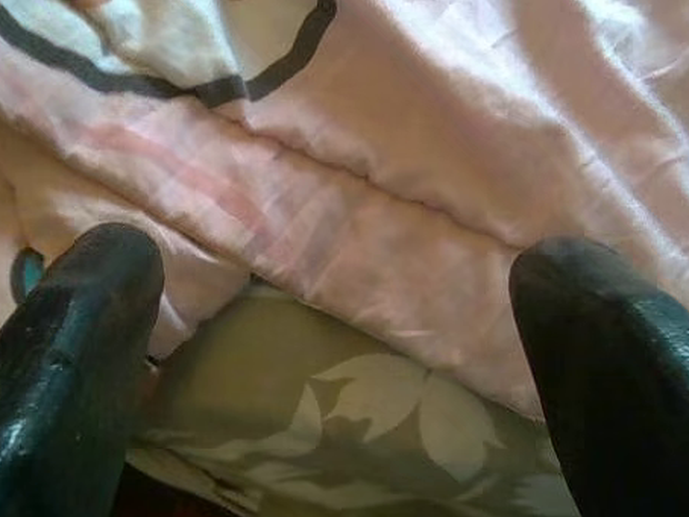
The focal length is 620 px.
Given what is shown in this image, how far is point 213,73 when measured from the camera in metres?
0.232

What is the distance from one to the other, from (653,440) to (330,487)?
0.853ft

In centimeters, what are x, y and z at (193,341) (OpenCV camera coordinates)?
(-6.1, 3.3, 24.4)

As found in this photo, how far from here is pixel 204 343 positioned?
0.245m

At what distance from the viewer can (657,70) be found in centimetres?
26.9

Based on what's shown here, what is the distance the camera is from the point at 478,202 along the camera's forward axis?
0.767 feet

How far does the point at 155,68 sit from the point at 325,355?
0.130m

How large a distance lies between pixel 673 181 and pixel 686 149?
1.8cm

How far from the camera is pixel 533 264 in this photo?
0.096 m

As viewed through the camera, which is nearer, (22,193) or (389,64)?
(22,193)

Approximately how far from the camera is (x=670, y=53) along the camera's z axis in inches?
10.76

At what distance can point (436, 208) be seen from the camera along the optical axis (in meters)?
0.238

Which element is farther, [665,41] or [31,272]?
[665,41]

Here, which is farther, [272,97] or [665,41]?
[665,41]

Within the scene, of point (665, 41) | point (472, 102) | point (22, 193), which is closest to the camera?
point (22, 193)

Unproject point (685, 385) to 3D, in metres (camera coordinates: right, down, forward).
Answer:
(0.034, 0.013, 0.064)

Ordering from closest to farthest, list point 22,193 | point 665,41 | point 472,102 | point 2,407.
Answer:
point 2,407
point 22,193
point 472,102
point 665,41

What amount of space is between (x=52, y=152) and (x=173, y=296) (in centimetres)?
6.6

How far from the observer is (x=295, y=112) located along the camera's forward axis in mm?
239

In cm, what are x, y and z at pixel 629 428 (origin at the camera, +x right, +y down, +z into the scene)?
(3.1, 1.9, 7.2)

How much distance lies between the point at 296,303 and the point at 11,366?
0.183 meters

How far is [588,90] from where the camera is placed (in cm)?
26.2

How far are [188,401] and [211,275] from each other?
0.220 feet
